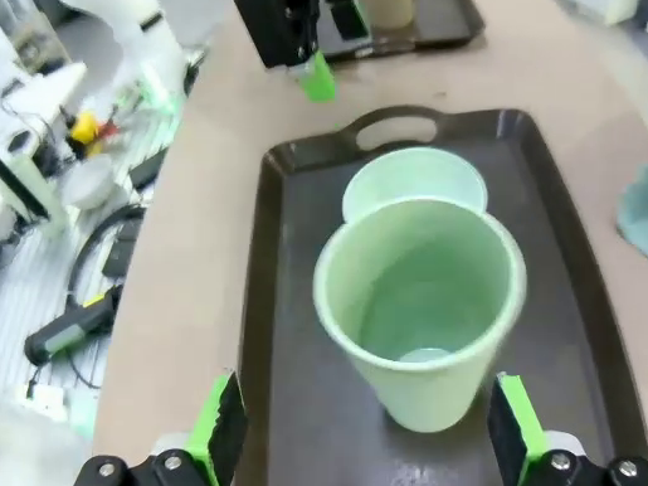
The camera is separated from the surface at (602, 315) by 29.0 cm.
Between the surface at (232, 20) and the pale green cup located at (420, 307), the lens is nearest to the pale green cup located at (420, 307).
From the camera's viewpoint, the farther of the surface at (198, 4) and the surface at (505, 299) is the surface at (198, 4).
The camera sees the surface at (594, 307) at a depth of 29.8 cm.
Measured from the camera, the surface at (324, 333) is 36.0 cm away.
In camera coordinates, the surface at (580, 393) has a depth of 27.5 cm.
